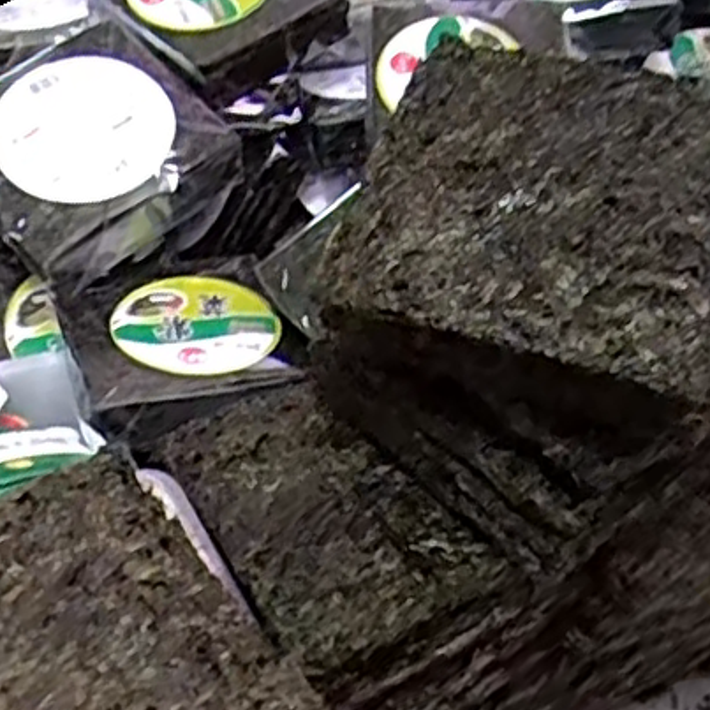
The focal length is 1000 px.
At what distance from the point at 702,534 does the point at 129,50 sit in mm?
658

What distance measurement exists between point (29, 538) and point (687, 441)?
0.31 metres

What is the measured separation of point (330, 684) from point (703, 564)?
237 mm

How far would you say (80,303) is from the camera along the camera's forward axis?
0.86m

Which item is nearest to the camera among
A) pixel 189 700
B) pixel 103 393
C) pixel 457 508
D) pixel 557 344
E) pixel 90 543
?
pixel 189 700

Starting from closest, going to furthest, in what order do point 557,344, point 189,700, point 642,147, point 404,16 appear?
point 189,700 < point 557,344 < point 642,147 < point 404,16

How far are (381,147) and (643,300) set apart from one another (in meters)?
0.17

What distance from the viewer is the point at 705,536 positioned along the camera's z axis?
62.8cm

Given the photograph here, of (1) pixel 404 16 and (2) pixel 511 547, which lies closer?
(2) pixel 511 547

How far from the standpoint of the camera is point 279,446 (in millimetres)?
616

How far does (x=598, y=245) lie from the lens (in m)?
0.49

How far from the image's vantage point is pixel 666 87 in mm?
524

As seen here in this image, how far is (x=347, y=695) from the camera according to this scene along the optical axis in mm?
533

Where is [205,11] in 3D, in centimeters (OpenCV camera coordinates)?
(-14.3, -32.7, 95.2)

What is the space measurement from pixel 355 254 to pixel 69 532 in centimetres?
20.4

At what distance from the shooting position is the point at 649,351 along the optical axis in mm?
451

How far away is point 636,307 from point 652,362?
0.03m

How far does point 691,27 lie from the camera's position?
1.24 meters

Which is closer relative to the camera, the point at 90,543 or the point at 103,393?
the point at 90,543

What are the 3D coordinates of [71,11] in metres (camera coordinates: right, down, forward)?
(-0.314, -0.380, 1.104)

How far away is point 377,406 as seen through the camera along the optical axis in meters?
0.58

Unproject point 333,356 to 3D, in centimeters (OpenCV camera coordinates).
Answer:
(-1.3, 0.1, 61.1)
